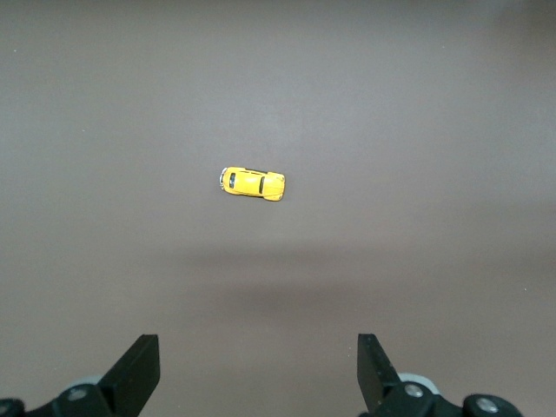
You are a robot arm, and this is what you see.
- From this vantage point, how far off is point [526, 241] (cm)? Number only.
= 60.6
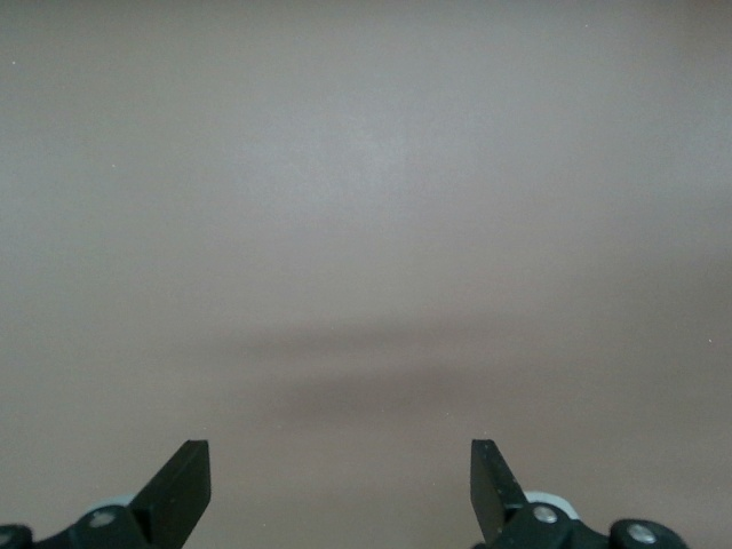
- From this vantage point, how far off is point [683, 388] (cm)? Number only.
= 62.3
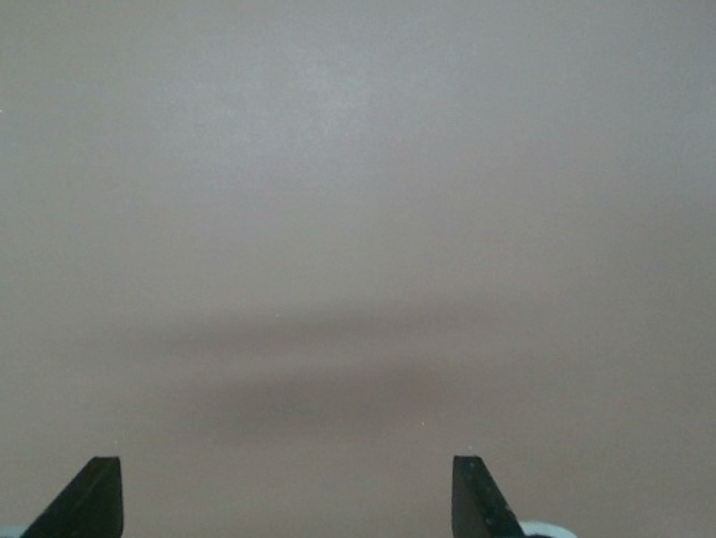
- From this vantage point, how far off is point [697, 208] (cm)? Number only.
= 62.3
